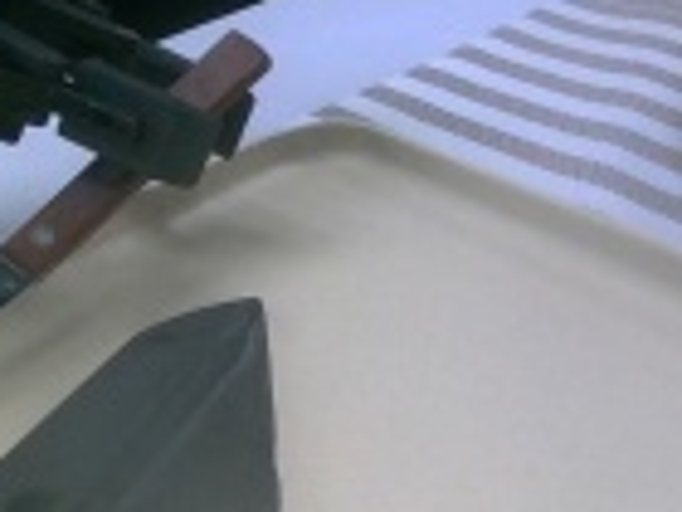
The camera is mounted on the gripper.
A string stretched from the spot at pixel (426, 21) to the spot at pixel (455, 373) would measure 28.2 cm.
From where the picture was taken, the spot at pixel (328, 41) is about 51.7 cm away.
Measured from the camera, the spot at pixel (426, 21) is 50.7 cm away.
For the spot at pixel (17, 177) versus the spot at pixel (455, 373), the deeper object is the spot at pixel (17, 177).
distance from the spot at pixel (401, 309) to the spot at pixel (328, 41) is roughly 25.3 cm
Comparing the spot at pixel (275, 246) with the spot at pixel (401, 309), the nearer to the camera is the spot at pixel (401, 309).
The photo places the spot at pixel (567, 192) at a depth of 32.9 cm.
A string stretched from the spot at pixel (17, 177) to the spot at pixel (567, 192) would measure 23.4 cm.
